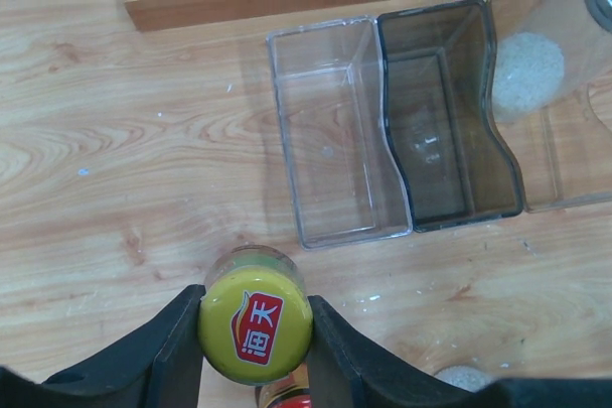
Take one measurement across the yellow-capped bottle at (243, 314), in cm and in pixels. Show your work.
Real span ≈ 3.1 cm
Opposite edges: (199, 314), (311, 314)
Span in the image = 311 − 199 = 112 px
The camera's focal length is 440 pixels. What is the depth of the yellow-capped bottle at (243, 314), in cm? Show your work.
Distance = focal length × real span ÷ span in the image = 440 × 3.1 ÷ 112 = 12.2 cm
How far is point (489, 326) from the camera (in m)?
0.37
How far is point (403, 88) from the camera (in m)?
0.38
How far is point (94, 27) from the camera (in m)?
0.38
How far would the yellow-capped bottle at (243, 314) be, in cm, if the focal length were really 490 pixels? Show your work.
Distance = focal length × real span ÷ span in the image = 490 × 3.1 ÷ 112 = 13.6 cm
